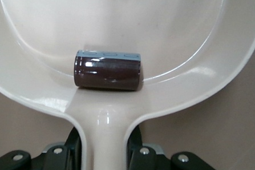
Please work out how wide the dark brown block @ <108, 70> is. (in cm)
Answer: about 3.1 centimeters
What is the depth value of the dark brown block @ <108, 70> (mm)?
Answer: about 178 millimeters
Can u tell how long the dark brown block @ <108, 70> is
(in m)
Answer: about 0.055 meters
